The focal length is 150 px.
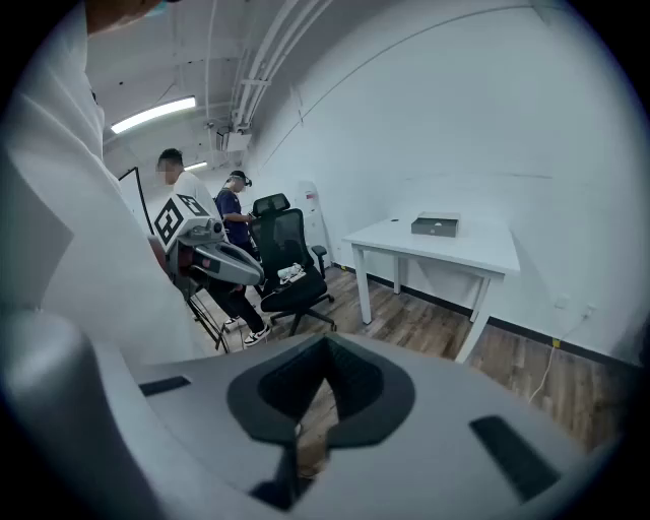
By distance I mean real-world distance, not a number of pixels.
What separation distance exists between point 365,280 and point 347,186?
0.905m

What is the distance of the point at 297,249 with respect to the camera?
4.062ft

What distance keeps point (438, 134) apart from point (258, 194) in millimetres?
3893

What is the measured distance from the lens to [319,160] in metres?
1.486

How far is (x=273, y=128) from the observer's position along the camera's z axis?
186.7 centimetres

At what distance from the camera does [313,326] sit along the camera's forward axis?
124.4cm

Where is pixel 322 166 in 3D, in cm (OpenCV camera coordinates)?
(-3.2, -98.1, 149.0)

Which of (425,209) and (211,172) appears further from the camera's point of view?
(211,172)

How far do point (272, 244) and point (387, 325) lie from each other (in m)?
1.107

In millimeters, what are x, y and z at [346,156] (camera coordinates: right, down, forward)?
(189, -896, 1208)

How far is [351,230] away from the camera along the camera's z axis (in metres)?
1.555

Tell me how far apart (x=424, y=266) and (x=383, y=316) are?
520 millimetres

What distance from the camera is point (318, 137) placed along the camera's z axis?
4.393 ft

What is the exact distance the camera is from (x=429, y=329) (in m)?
0.946

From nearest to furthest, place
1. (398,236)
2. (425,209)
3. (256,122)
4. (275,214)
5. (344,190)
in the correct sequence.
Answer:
1. (398,236)
2. (425,209)
3. (275,214)
4. (344,190)
5. (256,122)

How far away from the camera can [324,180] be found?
1.558m

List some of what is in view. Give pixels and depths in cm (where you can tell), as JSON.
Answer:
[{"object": "white tabletop", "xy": [476, 249]}, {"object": "small grey box", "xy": [436, 224]}, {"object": "wood floor", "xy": [427, 325], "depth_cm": 98.1}, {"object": "black office chair", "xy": [289, 266], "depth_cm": 123.3}]

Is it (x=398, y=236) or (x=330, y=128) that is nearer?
(x=398, y=236)
